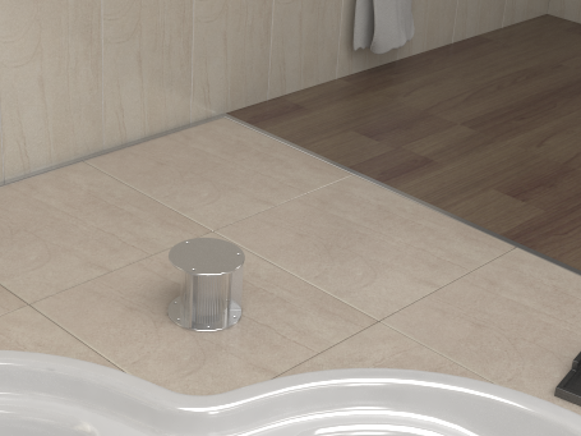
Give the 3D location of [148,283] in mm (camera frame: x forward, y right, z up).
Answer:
(2374, -298, -137)

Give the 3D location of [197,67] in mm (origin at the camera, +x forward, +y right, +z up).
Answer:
(3095, -255, 412)

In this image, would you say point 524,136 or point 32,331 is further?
point 524,136

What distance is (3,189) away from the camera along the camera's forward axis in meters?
2.72

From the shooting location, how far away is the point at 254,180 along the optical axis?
2854mm

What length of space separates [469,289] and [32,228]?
0.98 metres

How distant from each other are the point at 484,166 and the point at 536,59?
978 mm

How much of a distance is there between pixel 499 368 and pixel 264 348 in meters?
0.45

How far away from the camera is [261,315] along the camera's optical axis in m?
2.29

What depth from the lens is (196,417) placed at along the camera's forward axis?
6.47 ft

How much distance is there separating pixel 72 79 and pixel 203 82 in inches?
17.9

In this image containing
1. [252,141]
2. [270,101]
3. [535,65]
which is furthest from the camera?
[535,65]

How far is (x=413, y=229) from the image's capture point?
2673 millimetres

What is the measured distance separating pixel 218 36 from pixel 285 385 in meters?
1.35

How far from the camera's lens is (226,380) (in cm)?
208

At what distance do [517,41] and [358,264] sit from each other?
1.81m

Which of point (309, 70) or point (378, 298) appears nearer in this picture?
point (378, 298)

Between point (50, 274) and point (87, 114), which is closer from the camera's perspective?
point (50, 274)

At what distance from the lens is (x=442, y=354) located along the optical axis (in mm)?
2208

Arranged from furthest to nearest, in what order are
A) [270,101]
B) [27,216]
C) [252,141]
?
[270,101] > [252,141] > [27,216]

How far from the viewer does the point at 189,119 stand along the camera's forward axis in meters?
3.15

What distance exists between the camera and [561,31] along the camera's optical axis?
13.7 feet

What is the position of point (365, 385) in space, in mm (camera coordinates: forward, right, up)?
(2082, 138, -307)
